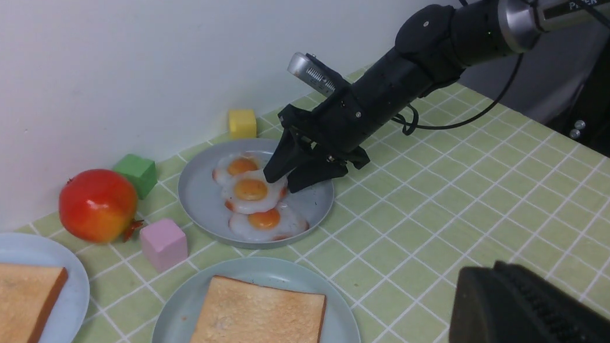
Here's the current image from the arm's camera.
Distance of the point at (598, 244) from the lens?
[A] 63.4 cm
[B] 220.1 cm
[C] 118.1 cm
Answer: [A]
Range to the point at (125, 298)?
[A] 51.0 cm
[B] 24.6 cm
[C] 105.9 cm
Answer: [A]
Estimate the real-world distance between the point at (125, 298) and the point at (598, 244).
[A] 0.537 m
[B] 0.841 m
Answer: [A]
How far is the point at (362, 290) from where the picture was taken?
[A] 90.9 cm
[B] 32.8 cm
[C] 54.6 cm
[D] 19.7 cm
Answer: [C]
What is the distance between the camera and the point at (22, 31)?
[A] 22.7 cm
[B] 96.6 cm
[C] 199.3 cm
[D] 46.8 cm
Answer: [D]
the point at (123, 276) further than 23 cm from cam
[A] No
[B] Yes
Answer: [B]
